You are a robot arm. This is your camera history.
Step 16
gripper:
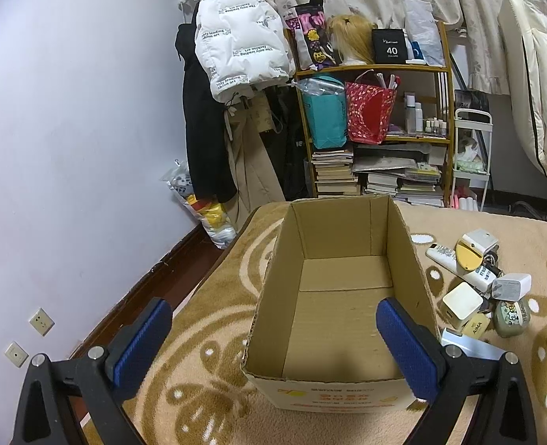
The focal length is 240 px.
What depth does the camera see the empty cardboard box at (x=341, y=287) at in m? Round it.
0.32

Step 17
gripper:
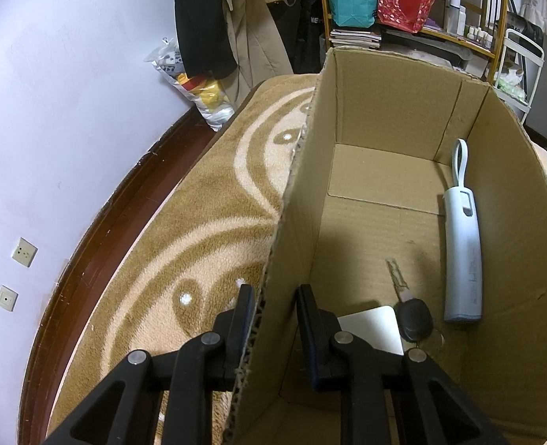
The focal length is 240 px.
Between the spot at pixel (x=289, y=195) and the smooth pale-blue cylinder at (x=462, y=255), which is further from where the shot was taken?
smooth pale-blue cylinder at (x=462, y=255)

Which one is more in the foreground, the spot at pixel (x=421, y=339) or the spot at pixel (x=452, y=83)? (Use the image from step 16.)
spot at pixel (x=421, y=339)

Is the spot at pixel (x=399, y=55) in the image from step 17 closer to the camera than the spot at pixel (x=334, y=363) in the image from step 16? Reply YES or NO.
YES

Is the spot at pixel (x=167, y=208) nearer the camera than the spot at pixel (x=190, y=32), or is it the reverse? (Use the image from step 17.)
spot at pixel (x=167, y=208)

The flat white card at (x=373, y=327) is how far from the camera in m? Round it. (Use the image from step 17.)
0.13

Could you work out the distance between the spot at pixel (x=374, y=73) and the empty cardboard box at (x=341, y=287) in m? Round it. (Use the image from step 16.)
0.90

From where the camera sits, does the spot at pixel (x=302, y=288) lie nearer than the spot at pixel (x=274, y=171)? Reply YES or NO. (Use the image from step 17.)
YES

